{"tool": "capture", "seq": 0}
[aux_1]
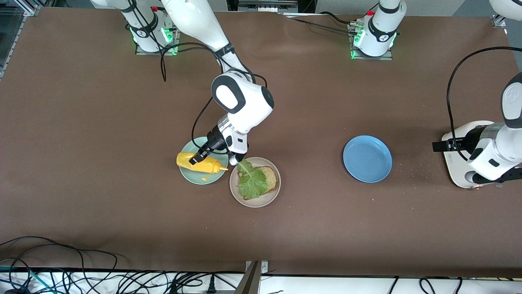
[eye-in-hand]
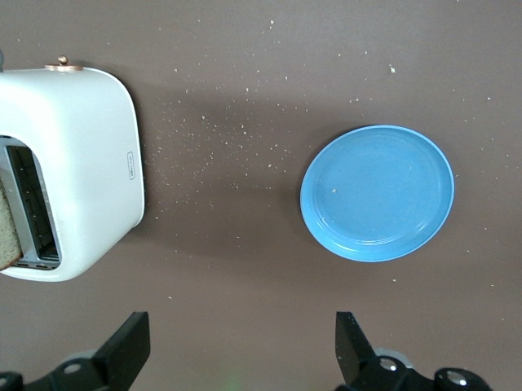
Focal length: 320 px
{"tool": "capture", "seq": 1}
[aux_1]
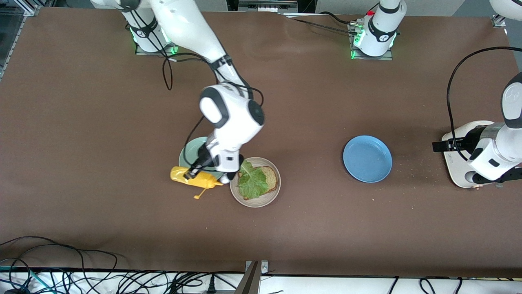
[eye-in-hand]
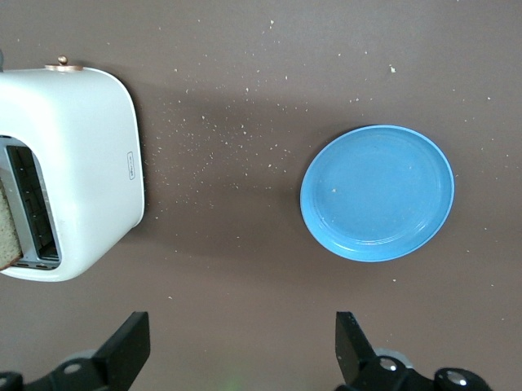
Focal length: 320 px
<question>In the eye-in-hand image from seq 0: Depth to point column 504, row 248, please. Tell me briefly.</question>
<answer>18.0 inches.</answer>
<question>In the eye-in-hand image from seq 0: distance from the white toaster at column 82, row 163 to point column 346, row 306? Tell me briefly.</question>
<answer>17.4 inches or so.</answer>
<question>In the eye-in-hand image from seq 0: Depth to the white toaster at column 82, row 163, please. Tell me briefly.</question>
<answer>Somewhere near 12.5 inches.</answer>
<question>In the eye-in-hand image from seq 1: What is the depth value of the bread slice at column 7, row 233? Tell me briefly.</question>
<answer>Depth: 12.9 inches.</answer>
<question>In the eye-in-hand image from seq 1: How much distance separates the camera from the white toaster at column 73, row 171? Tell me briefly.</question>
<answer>Close to 12.1 inches.</answer>
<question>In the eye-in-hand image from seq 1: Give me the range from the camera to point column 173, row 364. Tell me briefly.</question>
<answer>24.7 inches, roughly.</answer>
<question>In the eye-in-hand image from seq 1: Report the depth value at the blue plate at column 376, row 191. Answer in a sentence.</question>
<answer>That's 17.1 inches.</answer>
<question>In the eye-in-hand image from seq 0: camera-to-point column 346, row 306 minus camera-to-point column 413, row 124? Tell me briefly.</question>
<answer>5.0 inches farther.</answer>
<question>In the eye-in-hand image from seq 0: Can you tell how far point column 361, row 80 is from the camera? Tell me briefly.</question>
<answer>Maybe 15.2 inches.</answer>
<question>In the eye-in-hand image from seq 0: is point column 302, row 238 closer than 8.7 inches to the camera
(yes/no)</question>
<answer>No.</answer>
